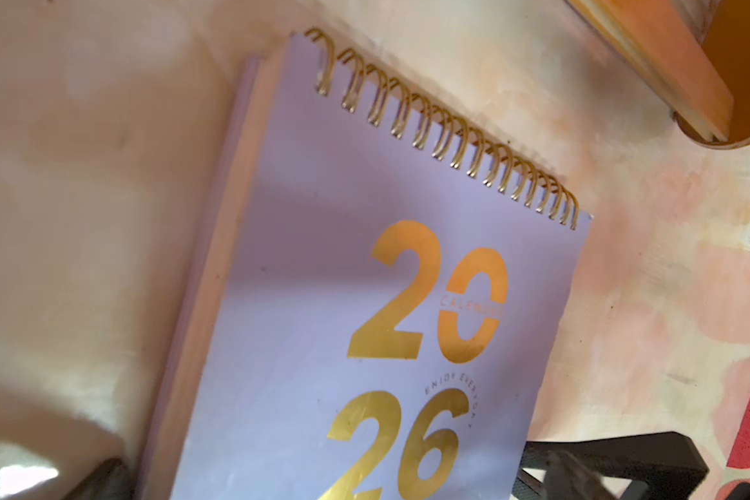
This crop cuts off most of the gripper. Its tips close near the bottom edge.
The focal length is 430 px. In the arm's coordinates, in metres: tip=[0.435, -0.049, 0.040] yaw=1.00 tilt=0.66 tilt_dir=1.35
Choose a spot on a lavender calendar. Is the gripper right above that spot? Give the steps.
Lavender calendar: at (361, 361)
Spot straight below the gripper: (280, 418)
Gap right in the image: about 0.027 m
Gap up in the image: about 0.006 m
Image right, in the arm's axes = (cos(yaw), sin(yaw)) = (cos(1.00), sin(1.00)) = (0.540, 0.841)
Image up, in the arm's axes = (-sin(yaw), cos(yaw)) = (-0.841, 0.540)
Move = gap right * image right + gap up * image up = 0.027 * (0.540, 0.841) + 0.006 * (-0.841, 0.540) = (0.010, 0.026) m
Target = tip + move = (0.435, -0.049) + (0.010, 0.026) = (0.445, -0.023) m
Distance to move = sqrt(0.010^2 + 0.026^2) = 0.028 m
Lined up (within 0.02 m)? 0.028 >= 0.02, so no
